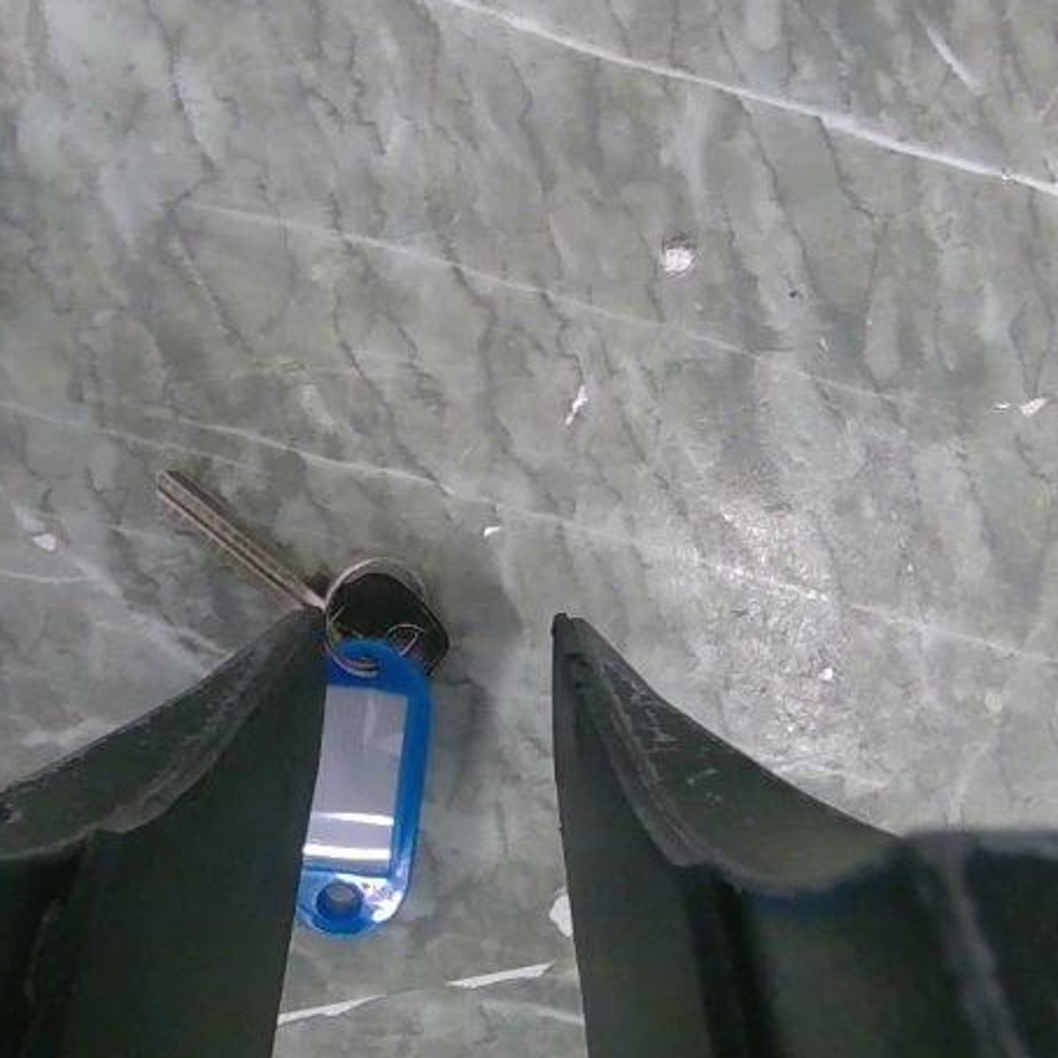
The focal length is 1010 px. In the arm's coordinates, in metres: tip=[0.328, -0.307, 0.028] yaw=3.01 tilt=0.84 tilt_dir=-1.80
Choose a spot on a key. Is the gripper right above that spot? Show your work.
Key: at (187, 499)
Spot straight below the gripper: (431, 622)
Offset right in the picture ≈ -0.038 m
Offset up in the picture ≈ 0.019 m
Picture right, in the arm's axes = (cos(yaw), sin(yaw)) = (cos(3.01), sin(3.01)) = (-0.991, 0.131)
Picture up, in the arm's axes = (-sin(yaw), cos(yaw)) = (-0.131, -0.991)
Move = offset right × picture right + offset up × picture up = -0.038 × (-0.991, 0.131) + 0.019 × (-0.131, -0.991) = (0.035, -0.024) m
Target = tip + move = (0.328, -0.307) + (0.035, -0.024) = (0.363, -0.331) m
Length of the move = √(0.035² + (-0.024)²) = 0.042 m
Lined up (within 0.02 m)? 0.042 ≥ 0.02, so no
